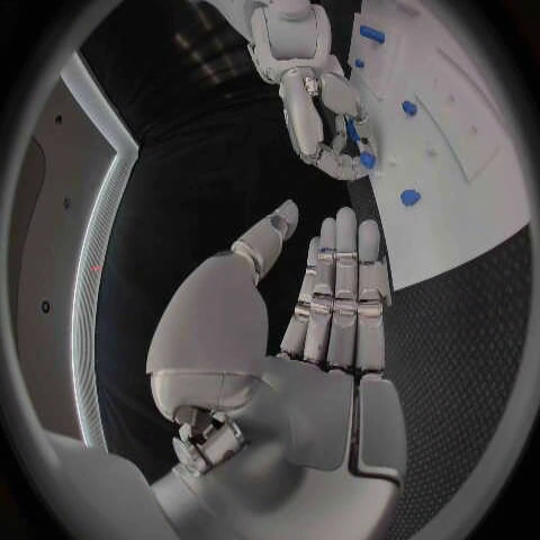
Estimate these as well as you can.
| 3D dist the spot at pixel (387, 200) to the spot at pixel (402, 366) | 0.220m |
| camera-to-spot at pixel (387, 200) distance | 0.209m |
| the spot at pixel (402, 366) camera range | 0.175m |
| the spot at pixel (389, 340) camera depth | 0.216m |
